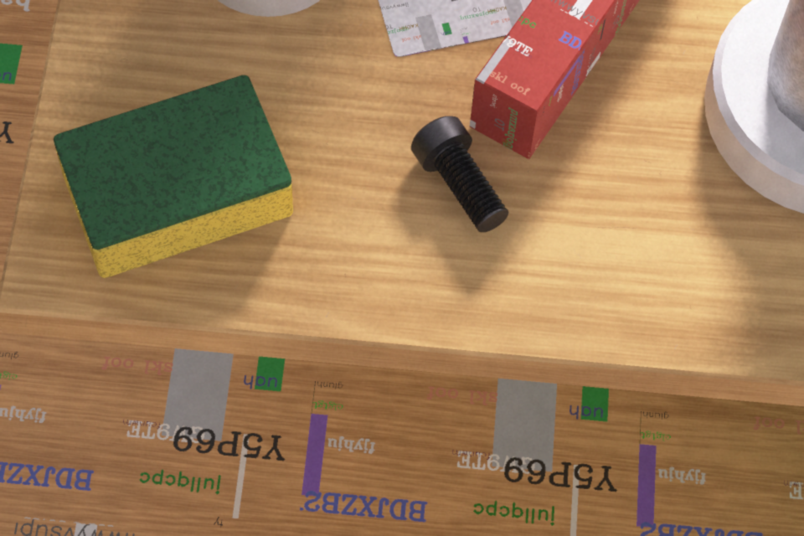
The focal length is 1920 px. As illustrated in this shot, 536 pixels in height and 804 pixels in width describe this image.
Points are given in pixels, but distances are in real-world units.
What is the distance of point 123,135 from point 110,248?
6.3 cm

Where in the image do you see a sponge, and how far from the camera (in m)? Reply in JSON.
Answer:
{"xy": [174, 175], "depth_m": 0.995}

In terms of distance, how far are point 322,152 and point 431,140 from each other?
66 millimetres

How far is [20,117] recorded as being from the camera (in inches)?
73.64

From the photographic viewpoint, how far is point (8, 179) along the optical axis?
1840mm

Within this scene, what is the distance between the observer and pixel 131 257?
3.282 ft

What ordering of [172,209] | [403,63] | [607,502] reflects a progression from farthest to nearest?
[607,502] > [403,63] > [172,209]

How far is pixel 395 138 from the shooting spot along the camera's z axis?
1054 mm

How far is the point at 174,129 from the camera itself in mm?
1007

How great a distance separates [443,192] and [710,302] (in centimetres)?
15.5

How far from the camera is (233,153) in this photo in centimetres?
100.2

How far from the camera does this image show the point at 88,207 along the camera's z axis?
985mm

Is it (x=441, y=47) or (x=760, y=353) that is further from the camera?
(x=441, y=47)

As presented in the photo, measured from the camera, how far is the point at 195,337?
1009 millimetres

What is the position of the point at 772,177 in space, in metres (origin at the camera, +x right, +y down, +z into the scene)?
(0.197, -0.048, 1.020)

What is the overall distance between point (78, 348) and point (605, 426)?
487 millimetres

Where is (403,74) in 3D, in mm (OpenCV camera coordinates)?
(1, -108, 1072)

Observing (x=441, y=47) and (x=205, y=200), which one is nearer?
(x=205, y=200)
